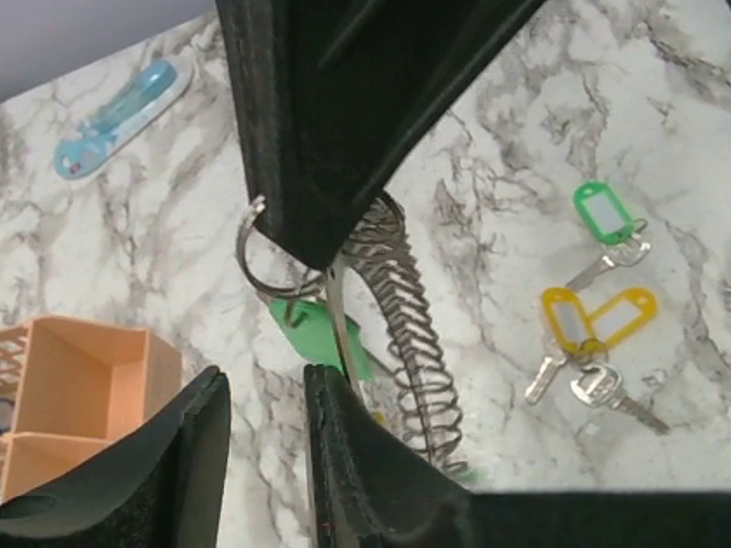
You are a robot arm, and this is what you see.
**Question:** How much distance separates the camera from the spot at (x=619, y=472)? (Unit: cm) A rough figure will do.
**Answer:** 36 cm.

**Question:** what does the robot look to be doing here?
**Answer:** Apparently handling or sorting tagged keys

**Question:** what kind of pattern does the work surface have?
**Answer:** It's white with grey marble-style veining.

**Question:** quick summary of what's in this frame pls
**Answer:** A wrist view of black gripper parts over a marble-look surface, with a metal ring and spiral coil near the gripper, tagged keys to the right, a peach-coloured divided bin to the left and a light blue item at the upper left.

